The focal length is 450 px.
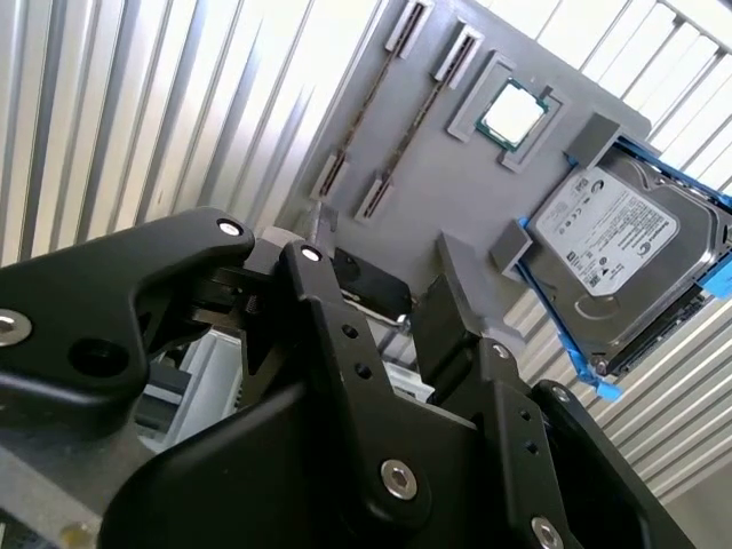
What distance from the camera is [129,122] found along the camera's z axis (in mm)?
323

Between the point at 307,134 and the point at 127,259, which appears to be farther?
the point at 307,134

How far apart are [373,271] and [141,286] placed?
27.1 cm

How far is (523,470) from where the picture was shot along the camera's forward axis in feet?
0.251

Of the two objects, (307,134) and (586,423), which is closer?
(586,423)

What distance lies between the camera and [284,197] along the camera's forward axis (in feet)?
1.156

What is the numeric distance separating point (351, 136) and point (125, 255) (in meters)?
0.259

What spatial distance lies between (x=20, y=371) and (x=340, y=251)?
291 millimetres

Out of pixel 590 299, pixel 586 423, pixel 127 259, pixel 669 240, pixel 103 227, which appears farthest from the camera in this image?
pixel 103 227

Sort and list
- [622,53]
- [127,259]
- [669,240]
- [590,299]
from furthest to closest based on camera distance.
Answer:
[622,53] → [590,299] → [669,240] → [127,259]

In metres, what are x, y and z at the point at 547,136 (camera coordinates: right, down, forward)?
(0.128, -0.096, 0.316)

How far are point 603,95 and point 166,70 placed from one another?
30.0 centimetres

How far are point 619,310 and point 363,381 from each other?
0.715ft

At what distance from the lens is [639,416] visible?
48.8 centimetres

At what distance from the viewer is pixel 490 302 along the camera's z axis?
0.292 meters

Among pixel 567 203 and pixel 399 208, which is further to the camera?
pixel 399 208

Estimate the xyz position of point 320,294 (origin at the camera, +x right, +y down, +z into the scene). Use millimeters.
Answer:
(-10, 5, 98)

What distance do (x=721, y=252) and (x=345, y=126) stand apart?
23.2 centimetres

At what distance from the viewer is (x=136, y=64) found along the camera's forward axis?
0.303 meters

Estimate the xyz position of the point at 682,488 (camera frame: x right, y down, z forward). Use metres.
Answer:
(0.393, 0.267, 0.555)

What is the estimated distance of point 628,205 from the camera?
268 millimetres

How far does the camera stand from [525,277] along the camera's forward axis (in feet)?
1.090

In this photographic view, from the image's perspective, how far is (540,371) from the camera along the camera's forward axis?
1.480ft
